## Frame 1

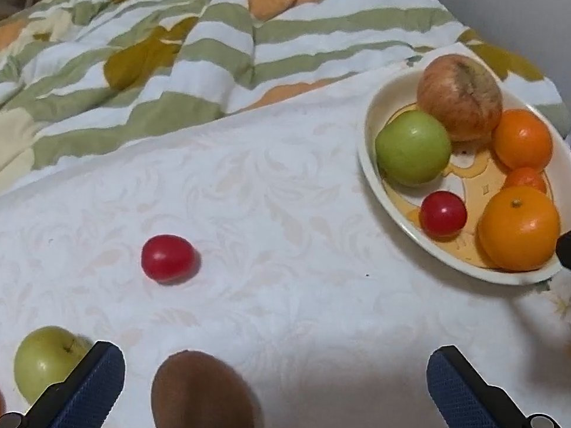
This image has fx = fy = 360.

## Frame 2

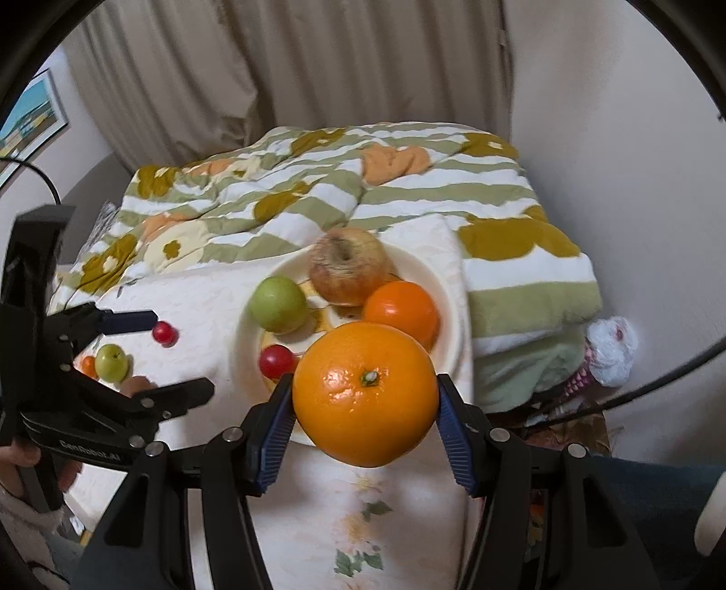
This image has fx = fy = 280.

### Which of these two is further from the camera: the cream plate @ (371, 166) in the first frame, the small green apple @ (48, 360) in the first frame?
The cream plate

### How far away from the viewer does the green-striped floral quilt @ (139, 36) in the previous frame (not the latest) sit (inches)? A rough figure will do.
24 inches

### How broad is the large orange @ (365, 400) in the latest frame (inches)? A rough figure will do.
2 inches

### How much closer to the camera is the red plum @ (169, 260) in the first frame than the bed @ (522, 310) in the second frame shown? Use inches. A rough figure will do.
6 inches

